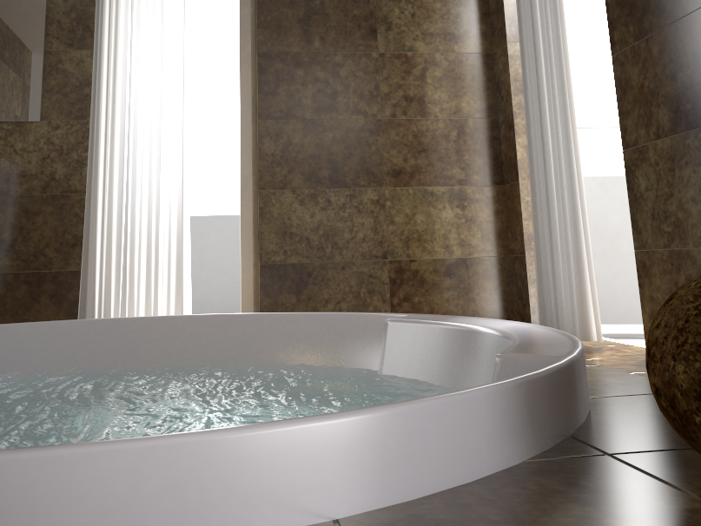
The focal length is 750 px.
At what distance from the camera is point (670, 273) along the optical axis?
8.31 ft

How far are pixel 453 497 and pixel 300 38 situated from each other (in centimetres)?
329

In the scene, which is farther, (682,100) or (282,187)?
(282,187)

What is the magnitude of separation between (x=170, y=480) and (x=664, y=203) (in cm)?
223

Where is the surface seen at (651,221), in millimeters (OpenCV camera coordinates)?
(1023, -143, 2602)

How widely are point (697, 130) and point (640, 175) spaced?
1.19ft

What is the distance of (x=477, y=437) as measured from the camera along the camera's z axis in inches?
33.3

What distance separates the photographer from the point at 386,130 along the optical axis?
12.5ft

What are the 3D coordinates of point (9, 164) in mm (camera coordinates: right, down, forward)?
(-1625, -460, 3526)

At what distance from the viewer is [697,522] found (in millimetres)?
697

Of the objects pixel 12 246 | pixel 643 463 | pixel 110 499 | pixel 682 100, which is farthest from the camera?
pixel 12 246

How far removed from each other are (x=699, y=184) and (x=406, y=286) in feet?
5.72

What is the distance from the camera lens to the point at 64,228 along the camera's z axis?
3.57m

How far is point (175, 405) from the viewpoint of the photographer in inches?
61.7

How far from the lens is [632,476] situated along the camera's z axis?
0.84m

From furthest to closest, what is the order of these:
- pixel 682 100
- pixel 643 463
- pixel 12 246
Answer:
1. pixel 12 246
2. pixel 682 100
3. pixel 643 463

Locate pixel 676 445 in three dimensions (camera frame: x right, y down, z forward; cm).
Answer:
(38, 21, 96)

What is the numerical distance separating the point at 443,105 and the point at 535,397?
3.10 meters

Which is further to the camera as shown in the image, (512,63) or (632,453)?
(512,63)

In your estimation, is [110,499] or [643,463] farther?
[643,463]

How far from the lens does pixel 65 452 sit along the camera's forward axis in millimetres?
638

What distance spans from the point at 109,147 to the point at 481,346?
2.49m

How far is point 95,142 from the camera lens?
11.6ft
